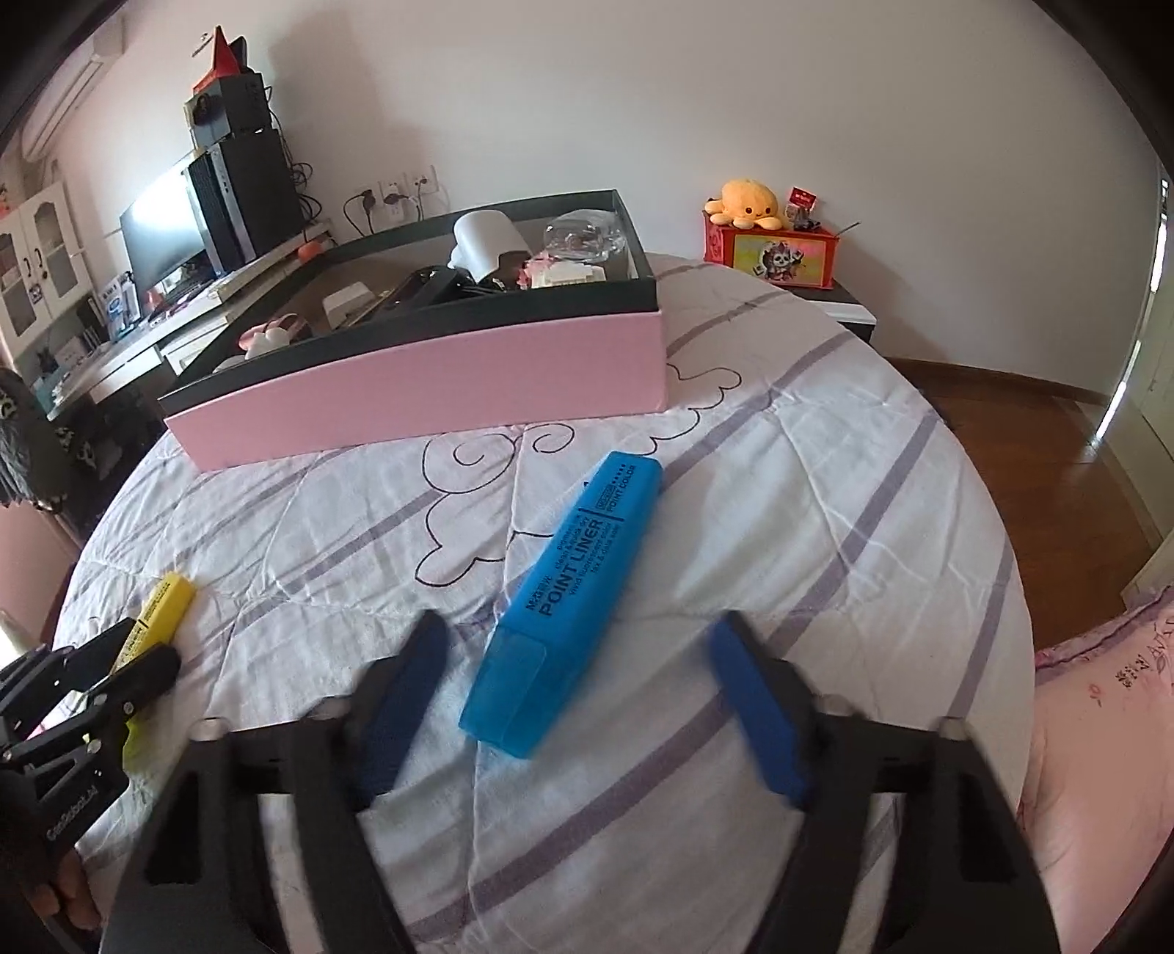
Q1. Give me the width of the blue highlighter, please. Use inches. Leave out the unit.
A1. 1.0

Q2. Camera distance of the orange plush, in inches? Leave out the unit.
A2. 33.4

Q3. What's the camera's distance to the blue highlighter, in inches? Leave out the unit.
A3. 4.6

